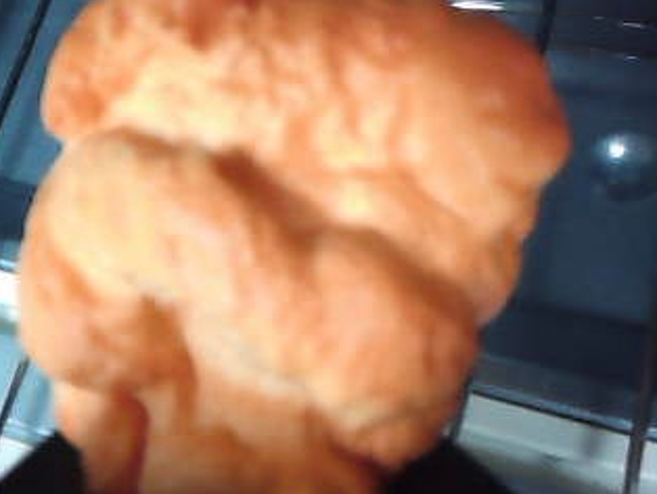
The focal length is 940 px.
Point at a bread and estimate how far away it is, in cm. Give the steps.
Position in the image: (285, 210)
Endpoints: (36, 198), (470, 369)
Apparent size = √((470 − 36)² + (369 − 198)²) = 466 px
Actual size ≈ 4.3 cm
Depth = focal length × actual size / apparent size = 940 × 4.3 / 466 = 8.7 cm
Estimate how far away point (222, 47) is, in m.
0.086
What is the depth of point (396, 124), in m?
0.084
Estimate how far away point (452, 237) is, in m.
0.084
